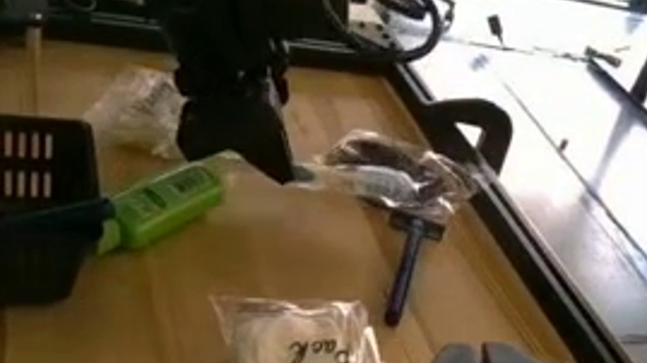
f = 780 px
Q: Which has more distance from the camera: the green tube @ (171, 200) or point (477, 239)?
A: Point (477, 239).
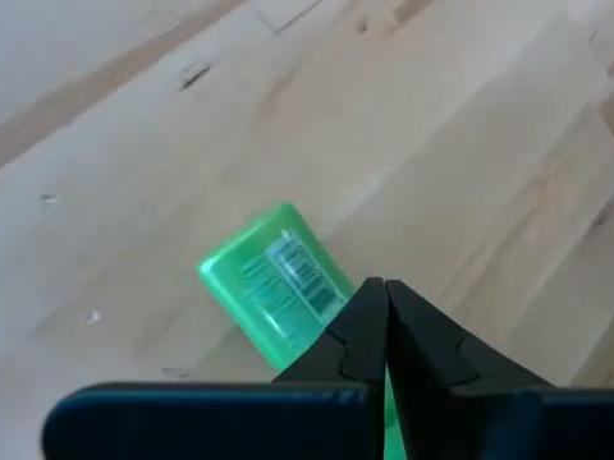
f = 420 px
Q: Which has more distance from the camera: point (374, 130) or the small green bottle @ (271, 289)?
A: Point (374, 130).
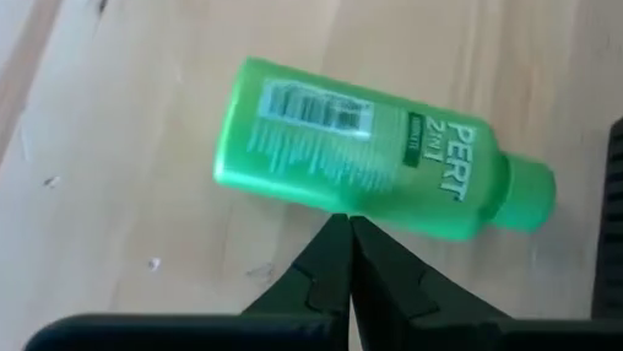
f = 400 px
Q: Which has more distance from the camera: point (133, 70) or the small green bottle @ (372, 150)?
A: Point (133, 70).
